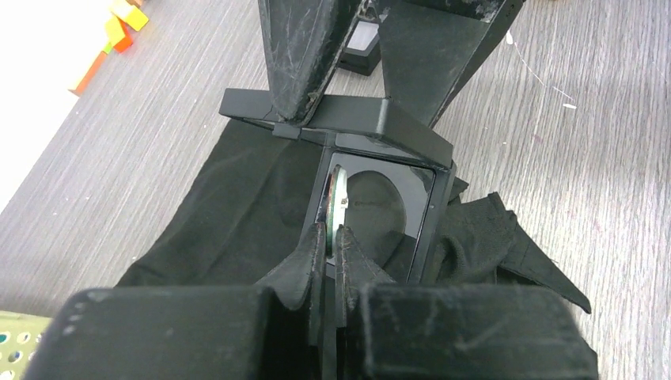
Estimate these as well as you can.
For the log: distance between the counter at x=570, y=119 and the thin disc at x=339, y=193? 8.4 inches
Judging by depth only, is the thin disc at x=339, y=193 nearer to the viewer than the counter at x=570, y=119? Return a boolean. true
Pixel x=589, y=22: less than 6.4 inches from camera? Return a boolean. false
Would pixel x=566, y=252 be farther from the viewpoint than pixel x=566, y=20? Return a boolean. false
From where this photo was taken, how far away is pixel x=392, y=106? 3.6 inches
